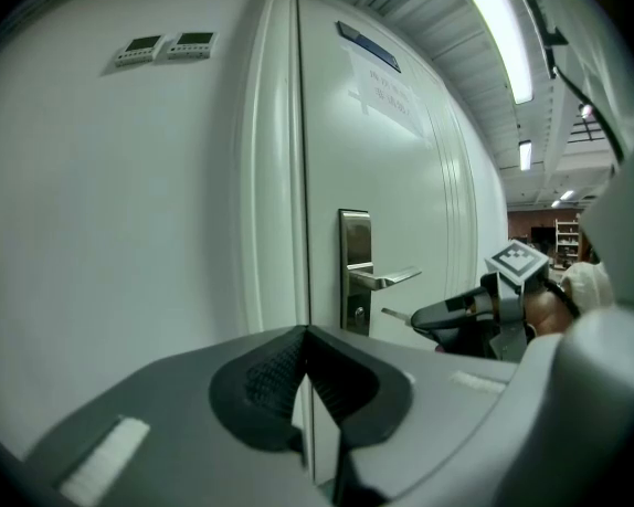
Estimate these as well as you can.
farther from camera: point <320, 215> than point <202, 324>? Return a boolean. True
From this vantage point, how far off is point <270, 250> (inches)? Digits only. 8.6
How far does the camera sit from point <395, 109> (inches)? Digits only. 14.3
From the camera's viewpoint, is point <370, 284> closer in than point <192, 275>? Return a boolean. False
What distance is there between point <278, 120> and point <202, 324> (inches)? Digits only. 12.6
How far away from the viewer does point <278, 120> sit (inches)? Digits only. 8.3
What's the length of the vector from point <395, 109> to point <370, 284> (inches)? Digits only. 19.3
